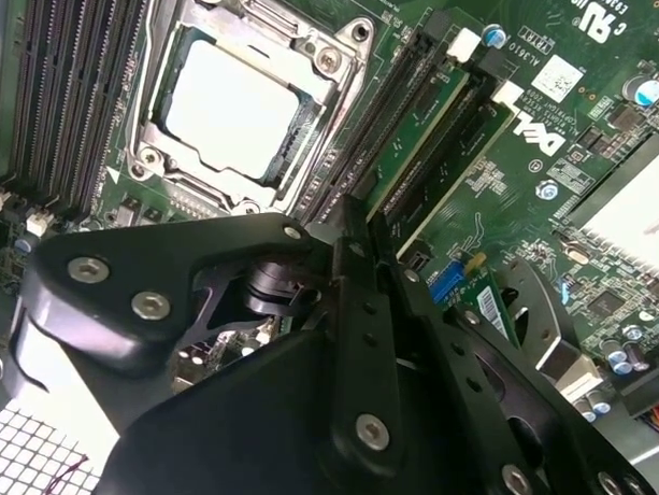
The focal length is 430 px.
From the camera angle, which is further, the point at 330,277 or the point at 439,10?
the point at 439,10

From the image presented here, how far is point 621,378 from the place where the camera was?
0.207 metres

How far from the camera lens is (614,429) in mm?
218

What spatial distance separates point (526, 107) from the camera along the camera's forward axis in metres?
0.153

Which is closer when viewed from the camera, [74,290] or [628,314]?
[74,290]

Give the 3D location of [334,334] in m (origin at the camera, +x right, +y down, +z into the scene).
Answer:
(0.001, 0.017, 0.086)

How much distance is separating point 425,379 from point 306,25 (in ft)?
0.391

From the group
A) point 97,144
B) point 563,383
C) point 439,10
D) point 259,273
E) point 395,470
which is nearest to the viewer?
point 395,470

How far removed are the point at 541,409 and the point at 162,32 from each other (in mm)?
165

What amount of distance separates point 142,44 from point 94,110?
0.122ft

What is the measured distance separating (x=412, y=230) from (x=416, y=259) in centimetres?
3.5

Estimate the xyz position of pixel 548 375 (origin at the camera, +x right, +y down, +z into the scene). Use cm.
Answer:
(6.6, 3.8, 12.8)

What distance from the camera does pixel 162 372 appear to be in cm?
7.3

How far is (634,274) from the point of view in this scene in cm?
18.3

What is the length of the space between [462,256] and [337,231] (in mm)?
73

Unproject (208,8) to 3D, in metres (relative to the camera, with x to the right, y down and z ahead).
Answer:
(-0.041, -0.081, 0.142)

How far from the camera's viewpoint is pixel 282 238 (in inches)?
4.55

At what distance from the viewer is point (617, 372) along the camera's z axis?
0.668 feet

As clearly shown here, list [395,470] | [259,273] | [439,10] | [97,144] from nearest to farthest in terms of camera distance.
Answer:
[395,470]
[259,273]
[439,10]
[97,144]

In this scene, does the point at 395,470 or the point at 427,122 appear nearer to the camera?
the point at 395,470

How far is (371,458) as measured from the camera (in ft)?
0.199

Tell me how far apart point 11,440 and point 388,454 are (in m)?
0.205

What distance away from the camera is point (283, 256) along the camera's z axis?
11.3cm
